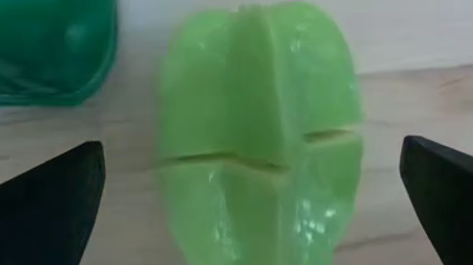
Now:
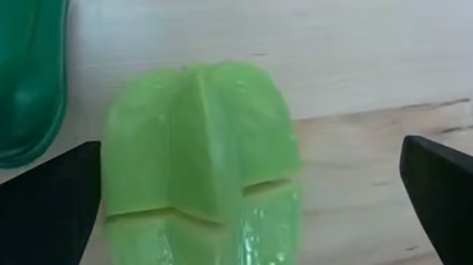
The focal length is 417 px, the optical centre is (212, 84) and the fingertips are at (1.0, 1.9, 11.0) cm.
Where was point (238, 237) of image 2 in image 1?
[297, 187]
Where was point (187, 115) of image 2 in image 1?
[253, 52]
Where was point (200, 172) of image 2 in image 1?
[264, 112]
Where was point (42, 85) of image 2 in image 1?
[94, 20]
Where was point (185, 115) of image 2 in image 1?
[250, 52]
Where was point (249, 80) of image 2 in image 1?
[313, 21]
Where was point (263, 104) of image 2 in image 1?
[327, 48]
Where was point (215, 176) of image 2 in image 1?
[279, 118]
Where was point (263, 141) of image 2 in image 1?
[326, 87]
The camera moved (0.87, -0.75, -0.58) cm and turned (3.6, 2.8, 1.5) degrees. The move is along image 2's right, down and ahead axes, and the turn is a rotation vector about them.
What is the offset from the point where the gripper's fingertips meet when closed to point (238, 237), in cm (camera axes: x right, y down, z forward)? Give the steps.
In image 1: (297, 187)
Lens distortion: small
With the camera's turn undone = (297, 187) rotated by (-3.6, -2.8, -1.5) degrees = (280, 212)
Disparity in x = 280 − 238 = 42 px
Pixels from centre = 280 − 212 = 68 px
Depth = (focal length × move right − pixels from centre × move ahead) ÷ disparity = (417 × 0.87 − 68 × (-0.58)) ÷ 42 = (362.79 − (-39.44)) ÷ 42 = 402.23 ÷ 42 = 9.6 cm
Right of the camera = (x − centre x) × depth ÷ focal length = (238 − 212) × 9.6 ÷ 417 = 0.6 cm
Down from the camera = (y − centre y) × depth ÷ focal length = (237 − 84) × 9.6 ÷ 417 = 3.5 cm
From the fingertips = (right, down, depth) − fingertips = (0.6, 3.5, 9.6) − (1.0, 1.9, 11.0) = (-0.4, 1.6, -1.4) cm
Between the fingers? maybe
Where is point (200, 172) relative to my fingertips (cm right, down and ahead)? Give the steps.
In image 1: (264, 112)
Lens distortion: small
With the camera's turn undone = (264, 112) rotated by (-3.6, -2.8, -1.5) degrees = (245, 137)
Disparity in x = 245 − 200 = 45 px
Pixels from centre = 245 − 212 = 33 px
Depth = (focal length × move right − pixels from centre × move ahead) ÷ disparity = (417 × 0.87 − 33 × (-0.58)) ÷ 45 = (362.79 − (-19.14)) ÷ 45 = 381.93 ÷ 45 = 8.5 cm
Right of the camera = (x − centre x) × depth ÷ focal length = (200 − 212) × 8.5 ÷ 417 = -0.2 cm
Down from the camera = (y − centre y) × depth ÷ focal length = (172 − 84) × 8.5 ÷ 417 = 1.8 cm
From the fingertips = (right, down, depth) − fingertips = (-0.2, 1.8, 8.5) − (1.0, 1.9, 11.0) = (-1.2, -0.1, -2.5) cm
Between the fingers? yes
